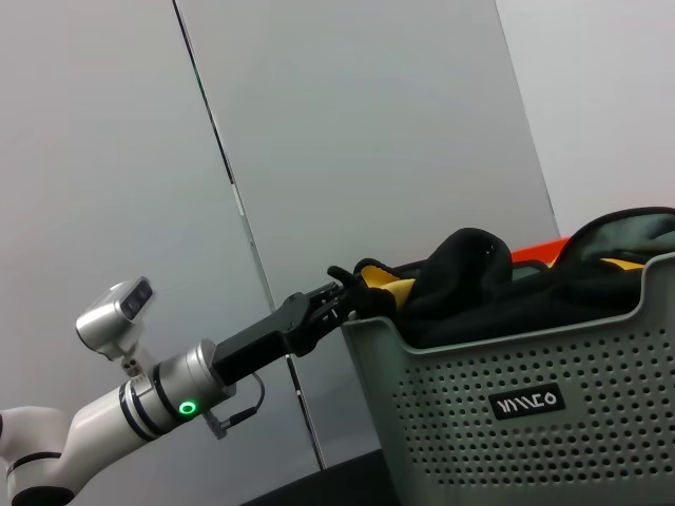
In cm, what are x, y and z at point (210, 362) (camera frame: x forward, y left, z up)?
(50.2, 10.5, -8.4)

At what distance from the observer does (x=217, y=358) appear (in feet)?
1.650

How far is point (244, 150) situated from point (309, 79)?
0.372ft

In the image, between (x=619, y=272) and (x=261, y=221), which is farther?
(x=261, y=221)

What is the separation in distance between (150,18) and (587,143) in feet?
1.694

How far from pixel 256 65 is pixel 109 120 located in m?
0.174

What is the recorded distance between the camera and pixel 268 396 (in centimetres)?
72.5

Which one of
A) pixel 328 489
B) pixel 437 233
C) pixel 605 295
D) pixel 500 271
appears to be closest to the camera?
pixel 605 295

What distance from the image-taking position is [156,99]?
2.324 feet

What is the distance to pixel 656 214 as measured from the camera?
62.5cm

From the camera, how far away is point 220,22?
0.722m

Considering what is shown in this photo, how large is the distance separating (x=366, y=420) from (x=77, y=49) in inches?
20.43

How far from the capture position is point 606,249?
0.651 m

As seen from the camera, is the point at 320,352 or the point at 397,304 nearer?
the point at 397,304

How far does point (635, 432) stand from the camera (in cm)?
48.0

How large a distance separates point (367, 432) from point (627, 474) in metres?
0.316

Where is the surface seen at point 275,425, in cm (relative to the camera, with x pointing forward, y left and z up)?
(72.5, 7.8, -19.3)

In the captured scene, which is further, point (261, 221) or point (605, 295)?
point (261, 221)

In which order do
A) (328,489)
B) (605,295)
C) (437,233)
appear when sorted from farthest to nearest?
(437,233) > (328,489) > (605,295)

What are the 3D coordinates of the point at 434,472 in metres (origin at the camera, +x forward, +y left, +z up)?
(0.553, -0.077, -0.188)

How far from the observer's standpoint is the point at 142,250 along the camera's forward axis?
70.8 centimetres

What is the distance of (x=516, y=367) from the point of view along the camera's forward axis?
50.3 cm

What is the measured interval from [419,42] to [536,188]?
0.233m
